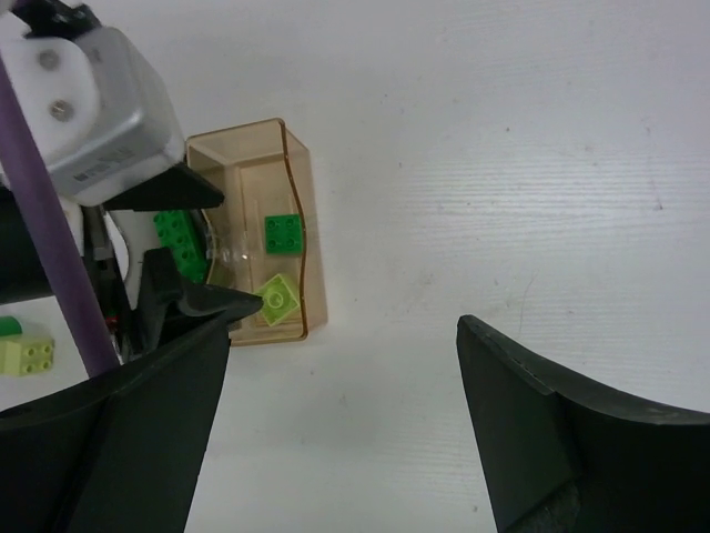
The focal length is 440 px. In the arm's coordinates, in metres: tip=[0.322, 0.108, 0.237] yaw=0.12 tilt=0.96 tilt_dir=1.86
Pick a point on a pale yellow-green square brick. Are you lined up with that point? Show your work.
Pale yellow-green square brick: at (28, 355)
Spot straight below the gripper: (413, 309)
Gap right in the image ~ -0.356 m
Gap up in the image ~ -0.041 m
Image right, in the arm's axes = (cos(yaw), sin(yaw)) = (cos(0.12), sin(0.12)) = (0.993, 0.120)
Image up, in the arm's axes = (-sin(yaw), cos(yaw)) = (-0.120, 0.993)
Move = gap right * image right + gap up * image up = -0.356 * (0.993, 0.120) + (-0.041) * (-0.120, 0.993) = (-0.349, -0.083) m
New position = tip + move = (0.322, 0.108) + (-0.349, -0.083) = (-0.027, 0.025) m
Length of the move = sqrt((-0.349)**2 + (-0.083)**2) = 0.359 m
Lined up (within 0.02 m)? 0.359 >= 0.02, so no
